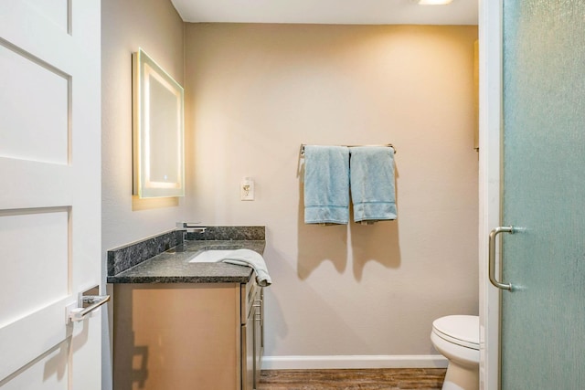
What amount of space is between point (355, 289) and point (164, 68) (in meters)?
1.85

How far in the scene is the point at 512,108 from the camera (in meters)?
1.12

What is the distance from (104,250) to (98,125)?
65cm

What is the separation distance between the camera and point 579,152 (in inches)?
31.9

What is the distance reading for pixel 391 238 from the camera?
2385 mm

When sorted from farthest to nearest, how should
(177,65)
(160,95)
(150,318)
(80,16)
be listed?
(177,65)
(160,95)
(150,318)
(80,16)

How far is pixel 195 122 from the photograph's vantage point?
2.35 metres

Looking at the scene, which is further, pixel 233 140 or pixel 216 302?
pixel 233 140

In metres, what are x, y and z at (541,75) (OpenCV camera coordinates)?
(0.69, -0.33, 0.96)

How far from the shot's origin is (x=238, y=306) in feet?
4.66

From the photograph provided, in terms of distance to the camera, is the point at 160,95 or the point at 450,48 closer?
the point at 160,95

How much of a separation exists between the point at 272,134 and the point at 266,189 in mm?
377

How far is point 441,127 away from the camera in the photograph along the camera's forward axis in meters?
2.38

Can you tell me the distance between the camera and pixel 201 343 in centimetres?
142

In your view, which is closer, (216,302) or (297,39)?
(216,302)

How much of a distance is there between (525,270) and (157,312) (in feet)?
4.40

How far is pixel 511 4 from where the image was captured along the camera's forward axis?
1.12 m

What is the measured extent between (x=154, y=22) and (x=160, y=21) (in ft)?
0.30

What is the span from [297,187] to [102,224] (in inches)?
50.8

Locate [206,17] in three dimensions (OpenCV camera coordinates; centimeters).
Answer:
(-57, -117, 229)

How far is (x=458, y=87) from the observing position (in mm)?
2375

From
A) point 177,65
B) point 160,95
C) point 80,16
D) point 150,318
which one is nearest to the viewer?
point 80,16

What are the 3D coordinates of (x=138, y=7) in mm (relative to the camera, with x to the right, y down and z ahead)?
(-736, -895, 1653)
